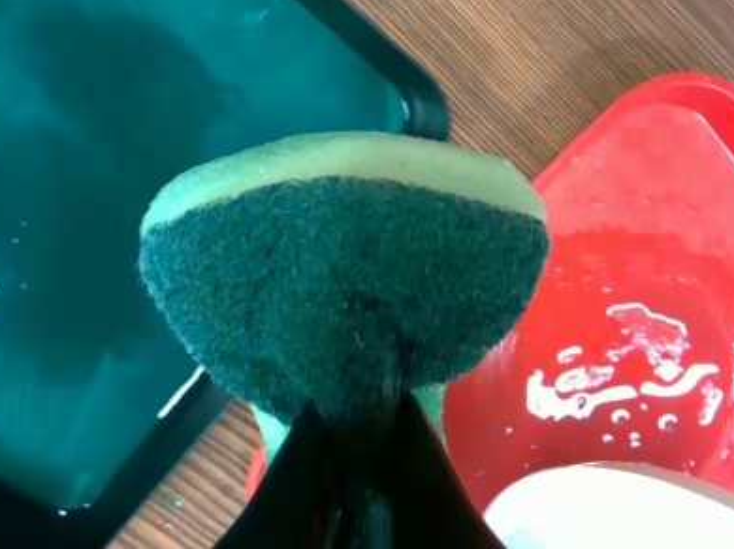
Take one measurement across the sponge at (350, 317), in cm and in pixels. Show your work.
True span ≈ 4.3 cm
Edge pixels: (331, 134), (363, 441)
Apparent span = sqrt((363 - 331)^2 + (441 - 134)^2) = 309 px
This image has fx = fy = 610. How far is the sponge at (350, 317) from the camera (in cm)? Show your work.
Distance from the camera = focal length * true span / apparent span = 610 * 4.3 / 309 = 8.5 cm
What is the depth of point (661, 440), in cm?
32.7
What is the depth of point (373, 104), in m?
0.26
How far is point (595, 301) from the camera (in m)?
0.30
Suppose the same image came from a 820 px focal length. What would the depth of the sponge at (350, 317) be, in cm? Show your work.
Distance from the camera = focal length * true span / apparent span = 820 * 4.3 / 309 = 11.4 cm
